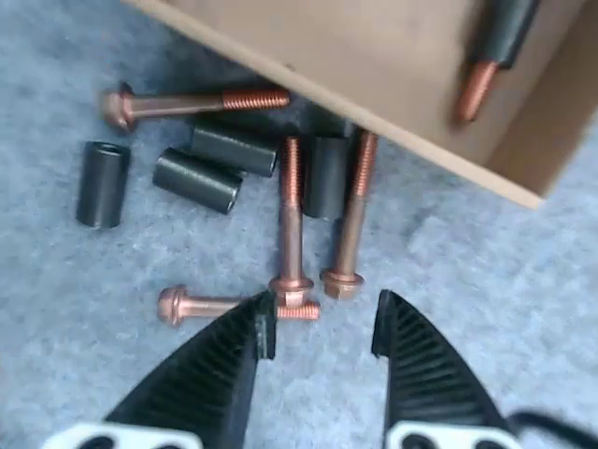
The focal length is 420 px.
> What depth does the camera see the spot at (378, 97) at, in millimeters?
I'd say 178mm.
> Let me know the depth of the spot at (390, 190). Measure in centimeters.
Close to 19.1cm.
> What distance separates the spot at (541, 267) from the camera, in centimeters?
Close to 20.1cm.
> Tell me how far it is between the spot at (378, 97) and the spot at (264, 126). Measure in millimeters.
approx 50mm
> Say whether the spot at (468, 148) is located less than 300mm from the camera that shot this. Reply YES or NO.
YES
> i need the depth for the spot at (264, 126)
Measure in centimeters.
I'd estimate 18.3cm.
